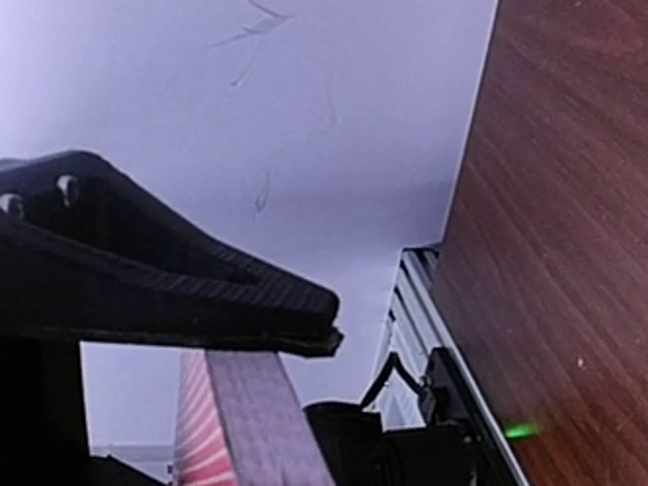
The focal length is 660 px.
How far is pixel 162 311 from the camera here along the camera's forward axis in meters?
0.11

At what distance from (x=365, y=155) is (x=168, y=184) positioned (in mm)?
168

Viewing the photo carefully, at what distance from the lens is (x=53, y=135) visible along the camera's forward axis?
50.4 centimetres

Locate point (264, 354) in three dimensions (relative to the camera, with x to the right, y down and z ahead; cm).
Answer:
(-1.0, 1.9, 11.1)

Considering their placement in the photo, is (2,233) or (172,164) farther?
(172,164)

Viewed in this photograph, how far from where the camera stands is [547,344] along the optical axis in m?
0.38

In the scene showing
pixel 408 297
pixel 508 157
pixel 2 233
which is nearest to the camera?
pixel 2 233

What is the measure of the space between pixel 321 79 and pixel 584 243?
25.7cm

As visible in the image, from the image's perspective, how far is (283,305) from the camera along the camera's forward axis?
0.372 ft

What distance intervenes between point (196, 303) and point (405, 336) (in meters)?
0.52

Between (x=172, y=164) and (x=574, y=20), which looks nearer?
(x=574, y=20)

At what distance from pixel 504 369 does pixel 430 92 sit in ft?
0.76

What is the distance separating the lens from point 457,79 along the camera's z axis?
1.712ft

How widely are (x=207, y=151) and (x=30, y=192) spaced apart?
1.366ft

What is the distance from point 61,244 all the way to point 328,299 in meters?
0.05

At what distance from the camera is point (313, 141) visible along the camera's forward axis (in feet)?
1.78

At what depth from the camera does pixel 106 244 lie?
5.72 inches

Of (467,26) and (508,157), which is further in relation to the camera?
(467,26)

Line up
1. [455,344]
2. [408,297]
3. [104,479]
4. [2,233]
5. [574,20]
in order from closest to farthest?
[2,233] < [104,479] < [574,20] < [455,344] < [408,297]

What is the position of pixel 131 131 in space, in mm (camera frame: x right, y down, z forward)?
(-155, -88, 513)

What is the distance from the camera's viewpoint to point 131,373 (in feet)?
2.10

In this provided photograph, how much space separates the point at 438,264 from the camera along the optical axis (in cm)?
54.6

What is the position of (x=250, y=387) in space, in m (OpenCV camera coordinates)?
(-0.011, 0.022, 0.099)
